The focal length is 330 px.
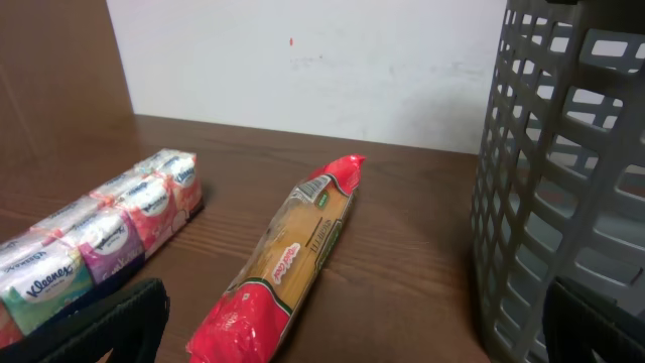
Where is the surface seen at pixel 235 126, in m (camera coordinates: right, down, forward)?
(-0.181, -0.112, 0.661)

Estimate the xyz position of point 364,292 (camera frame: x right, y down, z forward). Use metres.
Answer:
(0.038, 0.106, 0.312)

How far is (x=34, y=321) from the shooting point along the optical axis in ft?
0.753

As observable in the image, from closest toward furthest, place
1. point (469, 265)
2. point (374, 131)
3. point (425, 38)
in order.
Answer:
point (469, 265) → point (425, 38) → point (374, 131)

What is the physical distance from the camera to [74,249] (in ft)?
0.837

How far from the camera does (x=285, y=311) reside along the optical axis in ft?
0.785

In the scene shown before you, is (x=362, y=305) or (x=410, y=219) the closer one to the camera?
(x=362, y=305)

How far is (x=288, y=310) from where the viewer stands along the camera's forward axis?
24.3 centimetres

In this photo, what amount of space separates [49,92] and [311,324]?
56.4 cm

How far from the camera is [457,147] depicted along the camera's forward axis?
59.4 centimetres

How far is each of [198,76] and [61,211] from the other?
41.3 cm

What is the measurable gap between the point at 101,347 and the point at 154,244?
0.960ft

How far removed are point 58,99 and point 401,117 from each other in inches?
22.94

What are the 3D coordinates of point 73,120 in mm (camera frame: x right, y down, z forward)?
(-442, -108, 569)

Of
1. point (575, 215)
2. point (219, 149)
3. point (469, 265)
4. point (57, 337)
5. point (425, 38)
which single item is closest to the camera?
point (57, 337)

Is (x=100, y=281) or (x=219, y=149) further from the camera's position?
(x=219, y=149)

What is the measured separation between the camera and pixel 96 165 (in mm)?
498

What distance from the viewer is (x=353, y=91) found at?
0.582 metres

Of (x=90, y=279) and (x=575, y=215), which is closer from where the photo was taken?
(x=575, y=215)

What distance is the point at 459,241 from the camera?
384 mm

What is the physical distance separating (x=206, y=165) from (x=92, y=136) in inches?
10.18

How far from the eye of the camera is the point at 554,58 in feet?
0.538

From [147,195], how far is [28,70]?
1.212 feet
